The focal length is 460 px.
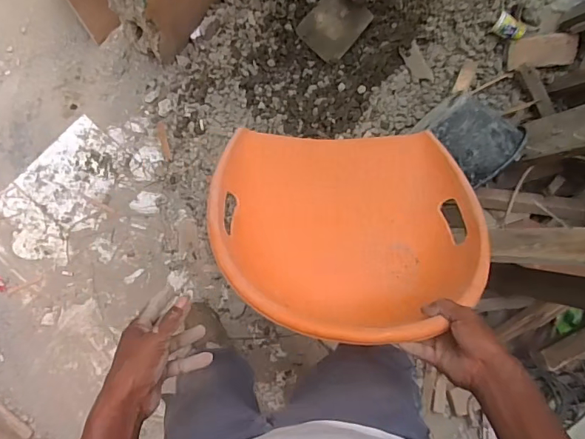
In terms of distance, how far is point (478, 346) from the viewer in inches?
21.50

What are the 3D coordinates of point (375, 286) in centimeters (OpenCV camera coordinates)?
(13.5, 10.9, 75.2)

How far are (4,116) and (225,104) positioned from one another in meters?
0.671

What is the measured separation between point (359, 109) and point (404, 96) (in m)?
0.140

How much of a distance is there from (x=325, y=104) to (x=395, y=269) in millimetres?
734

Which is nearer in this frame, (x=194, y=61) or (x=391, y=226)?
(x=391, y=226)

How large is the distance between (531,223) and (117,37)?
1.388 m

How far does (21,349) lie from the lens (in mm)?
1278

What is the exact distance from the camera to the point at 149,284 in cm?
135.0

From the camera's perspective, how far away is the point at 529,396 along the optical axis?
49.2cm

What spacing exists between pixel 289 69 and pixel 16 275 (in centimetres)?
101.0

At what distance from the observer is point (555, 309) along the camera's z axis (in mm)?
1265

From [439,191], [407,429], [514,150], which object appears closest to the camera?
[407,429]

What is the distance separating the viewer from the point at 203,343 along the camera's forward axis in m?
1.275

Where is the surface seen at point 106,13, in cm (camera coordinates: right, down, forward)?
(-56.2, -62.3, 134.6)

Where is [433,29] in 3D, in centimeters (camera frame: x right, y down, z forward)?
(42.2, -56.8, 135.5)

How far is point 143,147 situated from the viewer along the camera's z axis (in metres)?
1.383

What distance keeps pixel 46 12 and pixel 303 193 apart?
1221mm

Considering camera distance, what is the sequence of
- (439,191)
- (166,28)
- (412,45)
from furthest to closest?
(412,45) → (166,28) → (439,191)

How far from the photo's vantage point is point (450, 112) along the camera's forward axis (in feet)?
3.748

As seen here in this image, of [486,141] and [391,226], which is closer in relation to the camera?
[391,226]

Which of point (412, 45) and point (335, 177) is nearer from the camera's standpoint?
point (335, 177)

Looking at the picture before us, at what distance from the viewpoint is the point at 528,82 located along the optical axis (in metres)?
1.288
